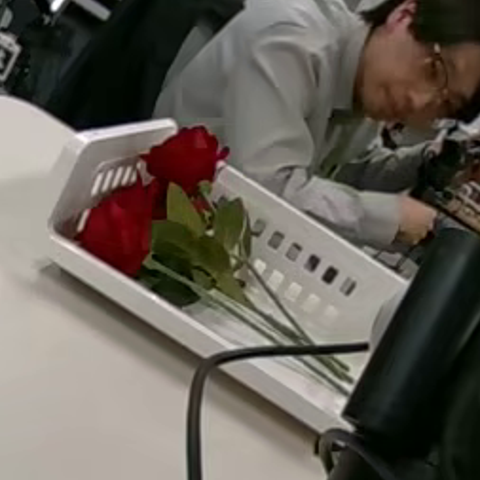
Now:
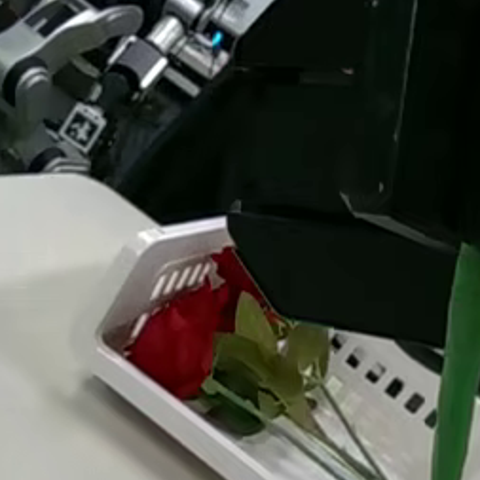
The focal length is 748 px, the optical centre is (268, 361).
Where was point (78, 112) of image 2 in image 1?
out of view
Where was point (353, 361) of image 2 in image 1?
[274, 243]
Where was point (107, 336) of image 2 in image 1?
[58, 226]
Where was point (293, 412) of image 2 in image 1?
[223, 286]
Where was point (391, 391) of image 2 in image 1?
[309, 267]
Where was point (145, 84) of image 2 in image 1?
[55, 8]
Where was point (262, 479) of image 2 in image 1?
[202, 333]
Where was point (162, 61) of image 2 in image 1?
out of view
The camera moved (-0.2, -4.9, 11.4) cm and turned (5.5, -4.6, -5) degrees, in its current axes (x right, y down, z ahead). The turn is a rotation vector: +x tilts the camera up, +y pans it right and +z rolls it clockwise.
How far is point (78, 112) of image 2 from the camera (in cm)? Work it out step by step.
Same point in image 1: out of view, so can't triangulate
Depth ≈ 178.7 cm
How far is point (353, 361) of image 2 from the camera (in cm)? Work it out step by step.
Same point in image 1: (274, 243)
Lens distortion: small
Corrected for the turn = (274, 243) rotated by (-5.5, 4.6, 5) degrees = (341, 319)
Disparity in y = 319 - 361 = -42 px
Pixels from centre = 319 - 361 = -42 px
Depth = (focal length * move down - pixels from centre * move ahead) / disparity = (748 * (-4.9) - (-42) * 11.4) / (-42) = (-3665.2 - (-478.8)) / (-42) = -3186.4 / (-42) = 75.9 cm
